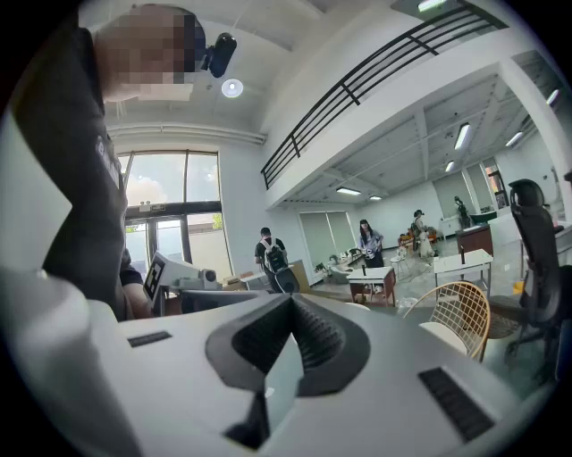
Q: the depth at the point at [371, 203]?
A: 6.1 meters
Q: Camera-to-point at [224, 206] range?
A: 3.2 meters
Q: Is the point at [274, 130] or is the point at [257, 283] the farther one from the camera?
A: The point at [274, 130]
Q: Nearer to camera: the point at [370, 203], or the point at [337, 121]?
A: The point at [337, 121]
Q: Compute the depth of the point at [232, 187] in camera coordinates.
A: 3.4 meters
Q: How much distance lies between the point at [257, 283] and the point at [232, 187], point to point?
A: 2.5 meters
